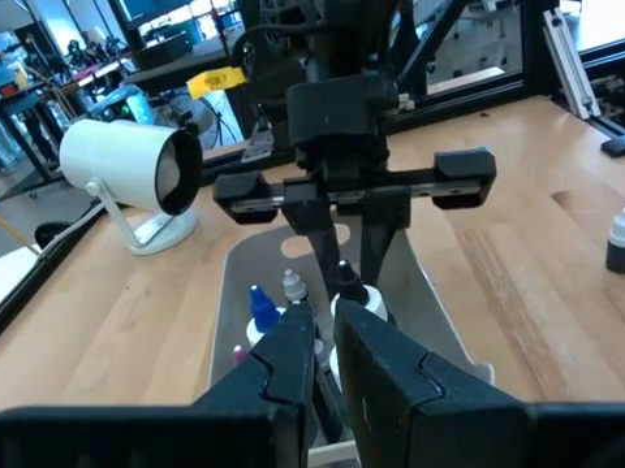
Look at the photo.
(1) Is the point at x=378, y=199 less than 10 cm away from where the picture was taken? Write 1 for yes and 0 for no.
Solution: 0
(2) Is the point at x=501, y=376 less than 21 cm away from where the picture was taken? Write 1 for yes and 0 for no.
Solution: 0
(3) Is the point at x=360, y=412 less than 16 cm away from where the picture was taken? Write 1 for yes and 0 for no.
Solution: 1
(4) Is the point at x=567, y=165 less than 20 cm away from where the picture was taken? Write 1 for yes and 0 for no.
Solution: 0
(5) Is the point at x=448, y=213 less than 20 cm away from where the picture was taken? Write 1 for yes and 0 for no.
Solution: 0
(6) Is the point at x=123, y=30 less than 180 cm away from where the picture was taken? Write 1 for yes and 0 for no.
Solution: 1
